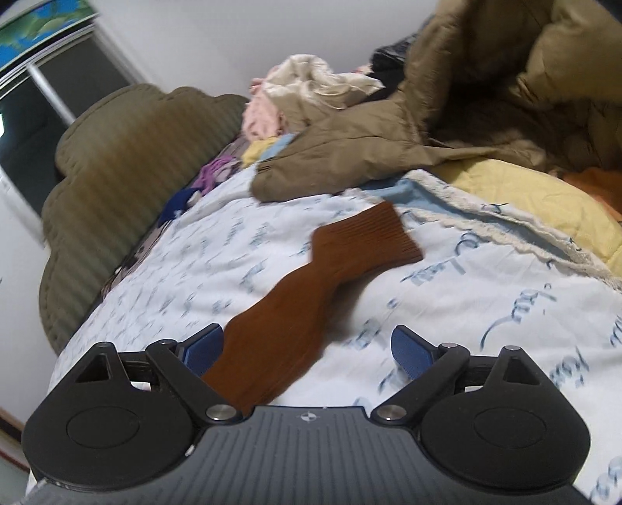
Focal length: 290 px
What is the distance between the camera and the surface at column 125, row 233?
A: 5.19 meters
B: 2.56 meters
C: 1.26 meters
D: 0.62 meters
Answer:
C
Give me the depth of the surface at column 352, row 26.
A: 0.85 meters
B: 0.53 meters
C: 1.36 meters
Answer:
C
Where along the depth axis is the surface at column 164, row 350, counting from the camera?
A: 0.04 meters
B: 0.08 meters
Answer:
B
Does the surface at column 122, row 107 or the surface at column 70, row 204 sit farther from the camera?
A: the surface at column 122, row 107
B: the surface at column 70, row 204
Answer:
A
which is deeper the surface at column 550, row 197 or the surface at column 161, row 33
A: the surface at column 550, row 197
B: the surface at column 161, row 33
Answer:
B
